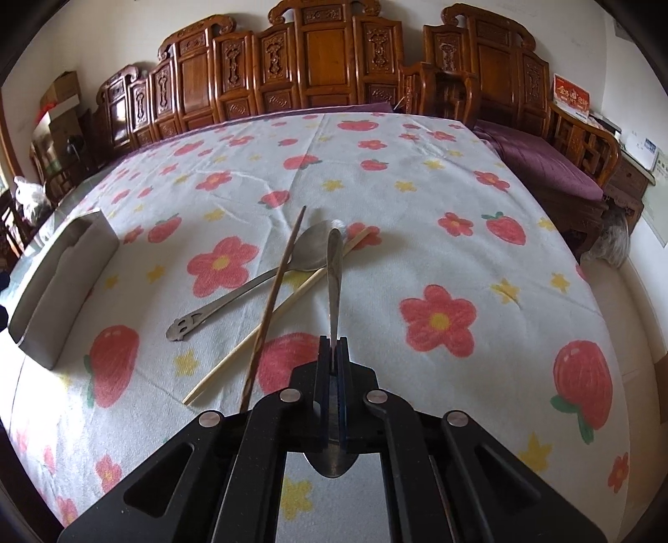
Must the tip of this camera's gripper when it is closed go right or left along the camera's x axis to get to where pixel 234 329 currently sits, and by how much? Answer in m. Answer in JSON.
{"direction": "left", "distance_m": 0.069}

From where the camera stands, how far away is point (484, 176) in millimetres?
287

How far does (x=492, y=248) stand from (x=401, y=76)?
3.467ft

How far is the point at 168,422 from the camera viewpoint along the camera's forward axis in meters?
0.123

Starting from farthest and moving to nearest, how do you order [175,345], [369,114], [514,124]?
[514,124] → [369,114] → [175,345]

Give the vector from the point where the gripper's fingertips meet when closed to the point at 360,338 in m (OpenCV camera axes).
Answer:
(0.017, -0.002, 0.028)

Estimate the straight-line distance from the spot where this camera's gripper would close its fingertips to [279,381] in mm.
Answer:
42

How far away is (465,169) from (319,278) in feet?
0.891

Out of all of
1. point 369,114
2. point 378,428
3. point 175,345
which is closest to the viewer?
point 378,428

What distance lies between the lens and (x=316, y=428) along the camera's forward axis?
6.8 cm

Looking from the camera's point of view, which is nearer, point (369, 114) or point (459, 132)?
point (459, 132)

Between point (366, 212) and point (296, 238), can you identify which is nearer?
point (296, 238)

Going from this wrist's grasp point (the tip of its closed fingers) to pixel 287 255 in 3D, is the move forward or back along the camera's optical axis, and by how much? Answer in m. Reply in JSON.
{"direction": "forward", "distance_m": 0.069}

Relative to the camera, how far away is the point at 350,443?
0.214 feet

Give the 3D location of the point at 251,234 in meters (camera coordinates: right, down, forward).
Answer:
(-0.075, -0.044, 0.230)

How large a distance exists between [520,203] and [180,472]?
0.370 metres

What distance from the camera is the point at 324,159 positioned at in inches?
12.76

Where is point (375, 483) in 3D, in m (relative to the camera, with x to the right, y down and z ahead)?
(0.022, 0.103, 0.101)

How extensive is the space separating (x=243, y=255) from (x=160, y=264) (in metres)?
0.097

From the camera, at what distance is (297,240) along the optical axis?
0.210 meters

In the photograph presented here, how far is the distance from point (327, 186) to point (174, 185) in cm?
26.2

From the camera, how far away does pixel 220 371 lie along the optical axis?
0.146m

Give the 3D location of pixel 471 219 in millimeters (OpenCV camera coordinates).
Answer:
(139, -62, 226)

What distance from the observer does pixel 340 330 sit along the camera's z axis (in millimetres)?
162

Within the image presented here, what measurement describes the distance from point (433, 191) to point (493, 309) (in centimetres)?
15.7

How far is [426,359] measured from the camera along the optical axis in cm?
14.4

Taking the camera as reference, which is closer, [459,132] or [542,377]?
[542,377]
